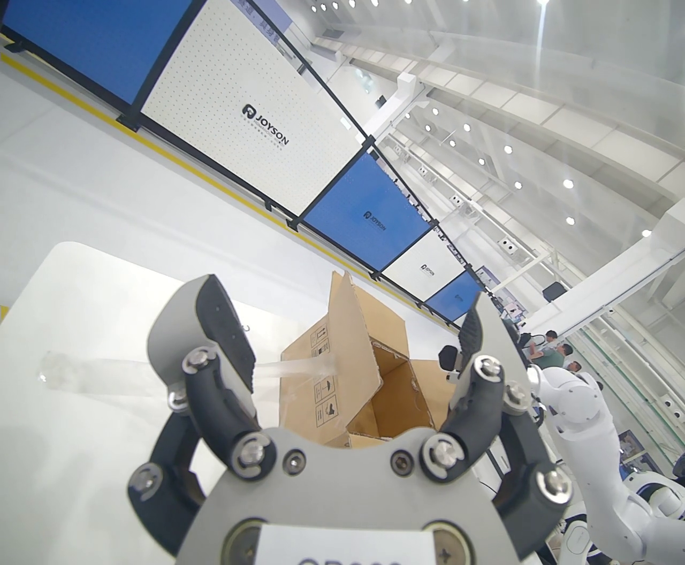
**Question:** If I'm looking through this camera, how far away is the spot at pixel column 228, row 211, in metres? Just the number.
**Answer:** 1.97

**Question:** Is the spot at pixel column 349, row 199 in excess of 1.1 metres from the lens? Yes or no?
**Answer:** Yes

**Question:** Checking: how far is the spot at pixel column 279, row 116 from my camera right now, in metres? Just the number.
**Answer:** 1.97

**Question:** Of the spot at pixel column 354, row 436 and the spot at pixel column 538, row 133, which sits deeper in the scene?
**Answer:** spot at pixel column 538, row 133

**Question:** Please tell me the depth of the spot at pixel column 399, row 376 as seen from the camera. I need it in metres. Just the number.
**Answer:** 0.68

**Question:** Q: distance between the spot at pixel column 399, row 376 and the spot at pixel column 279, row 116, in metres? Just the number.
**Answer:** 2.14

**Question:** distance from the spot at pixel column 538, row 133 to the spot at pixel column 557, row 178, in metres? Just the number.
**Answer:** 1.47

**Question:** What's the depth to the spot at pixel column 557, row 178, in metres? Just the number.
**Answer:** 7.46

